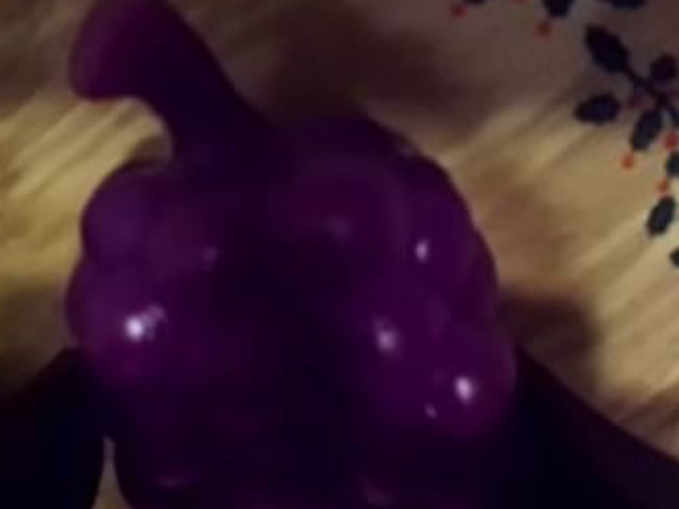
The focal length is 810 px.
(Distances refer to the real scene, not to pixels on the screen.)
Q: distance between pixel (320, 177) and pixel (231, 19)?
About 48 millimeters

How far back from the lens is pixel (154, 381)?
About 106 millimeters

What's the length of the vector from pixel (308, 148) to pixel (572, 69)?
About 55 millimeters

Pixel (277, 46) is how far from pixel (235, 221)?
About 46 millimeters

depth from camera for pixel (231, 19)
About 132 millimeters

